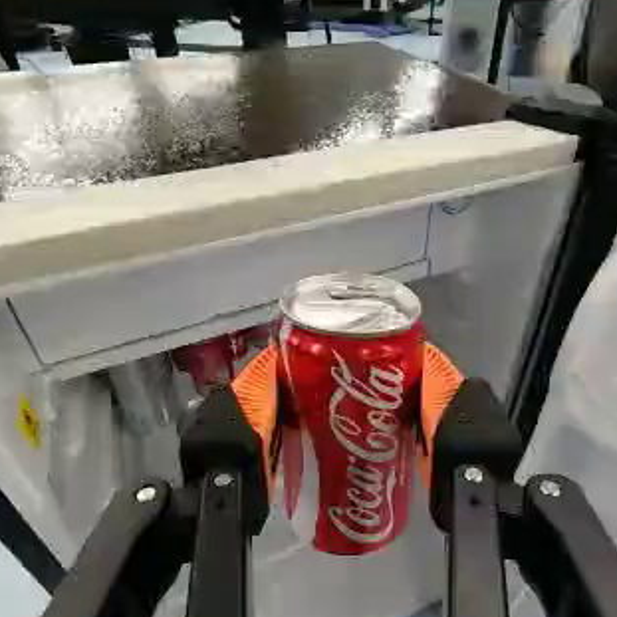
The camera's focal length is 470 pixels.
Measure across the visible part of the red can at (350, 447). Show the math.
Physical span ≈ 11.0 cm
Opposite edges: (350, 274), (350, 554)
Span in the image = 554 − 274 = 280 px
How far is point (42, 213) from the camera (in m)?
0.23
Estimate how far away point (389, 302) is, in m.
0.18
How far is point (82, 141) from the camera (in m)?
0.31
